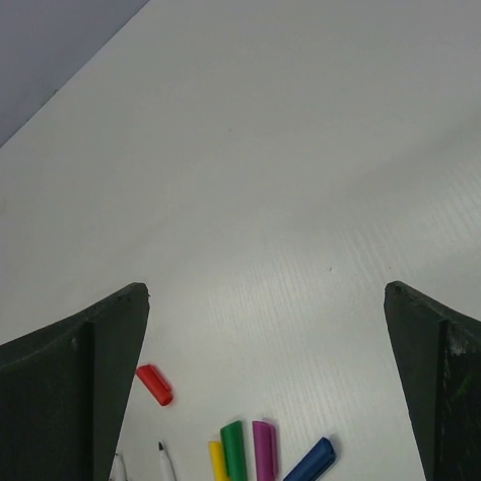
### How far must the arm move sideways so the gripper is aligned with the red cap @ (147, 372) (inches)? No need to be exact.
Left 4 in.

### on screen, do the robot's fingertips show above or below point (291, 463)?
Above.

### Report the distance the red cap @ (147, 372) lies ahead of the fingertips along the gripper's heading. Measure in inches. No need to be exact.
2 in.

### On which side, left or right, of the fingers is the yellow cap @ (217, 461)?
Left.

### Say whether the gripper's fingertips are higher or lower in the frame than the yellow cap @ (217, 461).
Higher.

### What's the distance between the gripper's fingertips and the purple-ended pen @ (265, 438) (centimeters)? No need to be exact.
16 cm.

